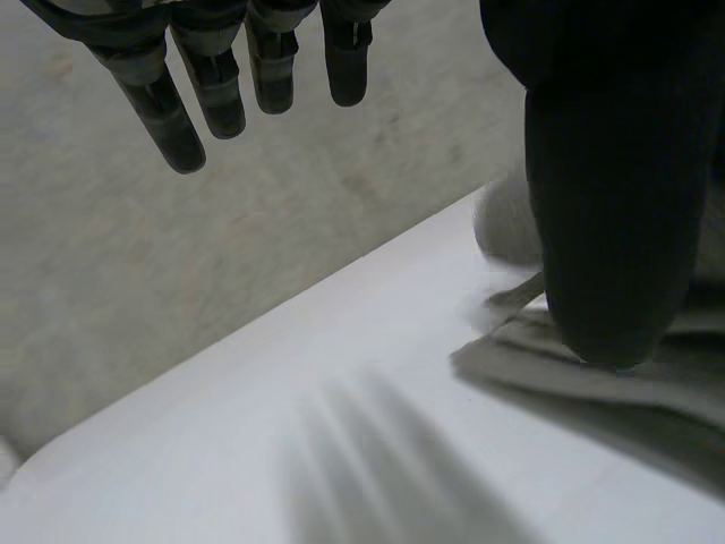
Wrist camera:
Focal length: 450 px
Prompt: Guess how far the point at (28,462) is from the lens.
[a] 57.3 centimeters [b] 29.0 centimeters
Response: [a]

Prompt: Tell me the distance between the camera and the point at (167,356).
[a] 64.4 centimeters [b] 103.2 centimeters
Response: [a]

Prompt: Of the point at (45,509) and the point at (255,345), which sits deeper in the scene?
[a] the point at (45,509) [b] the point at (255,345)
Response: [b]

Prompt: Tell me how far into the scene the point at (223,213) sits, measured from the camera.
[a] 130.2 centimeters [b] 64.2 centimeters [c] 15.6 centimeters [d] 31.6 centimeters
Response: [b]

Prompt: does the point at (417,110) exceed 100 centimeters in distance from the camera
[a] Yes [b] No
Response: [b]

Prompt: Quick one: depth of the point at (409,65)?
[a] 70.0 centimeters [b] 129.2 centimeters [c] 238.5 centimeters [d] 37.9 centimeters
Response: [a]

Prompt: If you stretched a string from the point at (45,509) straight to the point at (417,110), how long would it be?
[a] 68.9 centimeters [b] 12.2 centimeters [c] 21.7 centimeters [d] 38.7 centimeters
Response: [a]

